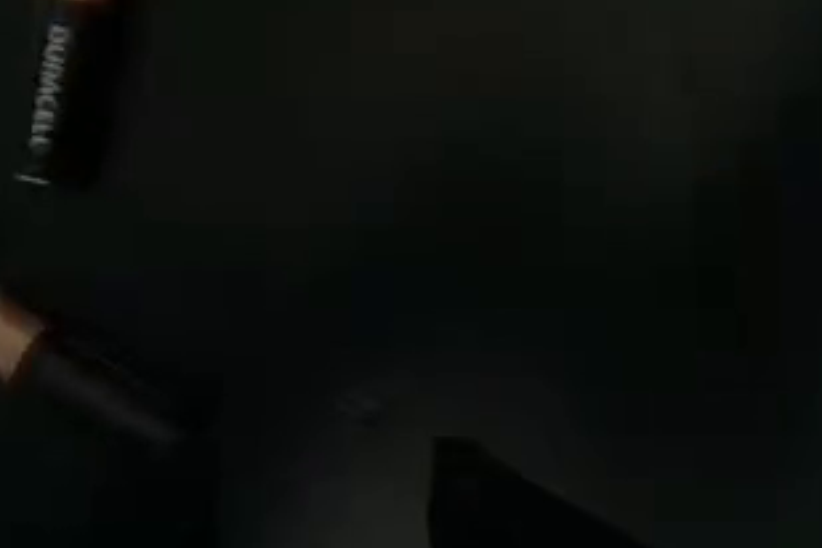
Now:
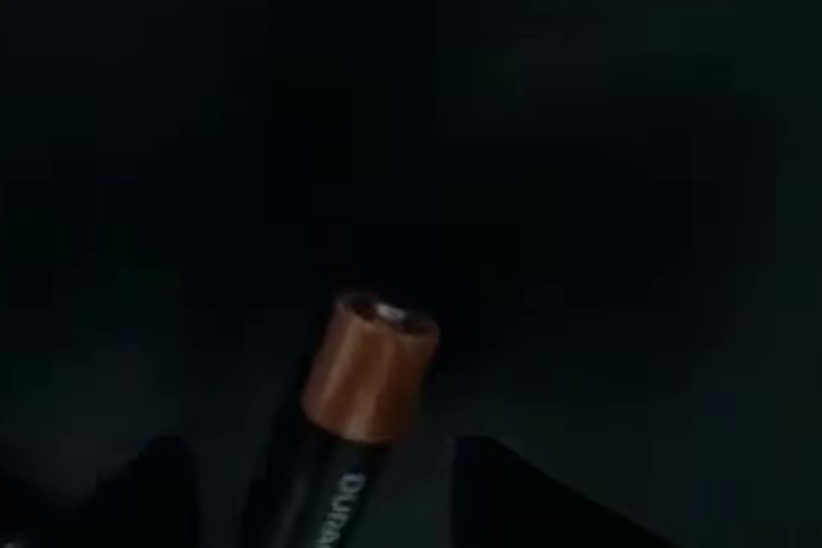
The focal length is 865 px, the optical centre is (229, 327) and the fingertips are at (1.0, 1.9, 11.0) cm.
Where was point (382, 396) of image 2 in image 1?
out of view
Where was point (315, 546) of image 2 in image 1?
[38, 96]
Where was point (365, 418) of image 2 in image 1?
out of view
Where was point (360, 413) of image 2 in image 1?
out of view
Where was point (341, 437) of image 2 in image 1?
out of view
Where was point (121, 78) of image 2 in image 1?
out of view
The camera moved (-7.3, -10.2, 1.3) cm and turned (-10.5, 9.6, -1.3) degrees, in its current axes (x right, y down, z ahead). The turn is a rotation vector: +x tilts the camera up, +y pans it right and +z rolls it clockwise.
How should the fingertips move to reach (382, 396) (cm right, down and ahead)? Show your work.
Match in image 1: out of view, so can't triangulate
Depth by eye ≈ 10.6 cm
Right of the camera = (x − centre x) × depth ÷ focal length = (382 − 229) × 10.6 ÷ 865 = 1.9 cm
Down from the camera = (y − centre y) × depth ÷ focal length = (396 − 327) × 10.6 ÷ 865 = 0.8 cm
From the fingertips = (right, down, depth) − fingertips = (1.9, 0.8, 10.6) − (1.0, 1.9, 11.0) = (0.9, -1.1, -0.4) cm
Is that point where the fingertips would close? maybe
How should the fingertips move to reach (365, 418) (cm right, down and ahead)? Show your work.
Match in image 1: out of view, so can't triangulate
Depth by eye ≈ 10.6 cm
Right of the camera = (x − centre x) × depth ÷ focal length = (365 − 229) × 10.6 ÷ 865 = 1.7 cm
Down from the camera = (y − centre y) × depth ÷ focal length = (418 − 327) × 10.6 ÷ 865 = 1.1 cm
From the fingertips = (right, down, depth) − fingertips = (1.7, 1.1, 10.6) − (1.0, 1.9, 11.0) = (0.7, -0.8, -0.4) cm
Is that point where the fingertips would close? yes
